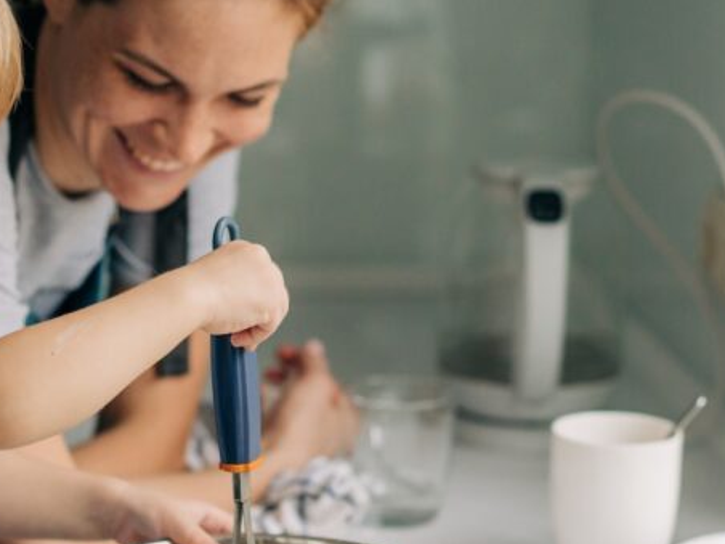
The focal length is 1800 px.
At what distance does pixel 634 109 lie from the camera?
2082mm

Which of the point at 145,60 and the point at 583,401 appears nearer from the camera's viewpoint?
the point at 145,60

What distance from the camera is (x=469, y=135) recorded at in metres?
2.19

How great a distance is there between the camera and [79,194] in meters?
1.47

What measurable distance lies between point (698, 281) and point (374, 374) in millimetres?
378

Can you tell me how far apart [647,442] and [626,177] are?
0.78 m

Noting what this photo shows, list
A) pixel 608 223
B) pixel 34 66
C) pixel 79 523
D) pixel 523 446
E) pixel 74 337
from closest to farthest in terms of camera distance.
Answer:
pixel 74 337, pixel 79 523, pixel 34 66, pixel 523 446, pixel 608 223

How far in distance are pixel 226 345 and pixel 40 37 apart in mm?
483

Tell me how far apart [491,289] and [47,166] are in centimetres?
59

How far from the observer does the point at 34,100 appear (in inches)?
55.6

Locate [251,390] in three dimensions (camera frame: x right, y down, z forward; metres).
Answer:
(-0.06, 0.07, 1.02)

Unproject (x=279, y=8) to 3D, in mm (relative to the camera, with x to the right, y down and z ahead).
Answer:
(-60, -190, 1316)

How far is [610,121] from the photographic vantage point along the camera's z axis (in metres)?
2.14

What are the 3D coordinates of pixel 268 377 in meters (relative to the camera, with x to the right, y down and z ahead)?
(-0.09, 0.10, 1.76)

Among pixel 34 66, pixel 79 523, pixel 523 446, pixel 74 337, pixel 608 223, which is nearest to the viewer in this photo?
pixel 74 337

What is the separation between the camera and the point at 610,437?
1397mm

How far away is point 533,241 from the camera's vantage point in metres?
1.76

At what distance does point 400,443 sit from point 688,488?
0.28 metres

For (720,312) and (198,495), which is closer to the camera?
(198,495)

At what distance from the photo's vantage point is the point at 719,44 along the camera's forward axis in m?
1.82

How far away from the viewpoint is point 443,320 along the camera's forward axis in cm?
213

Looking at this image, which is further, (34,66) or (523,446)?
(523,446)

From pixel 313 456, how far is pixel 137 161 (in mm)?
359
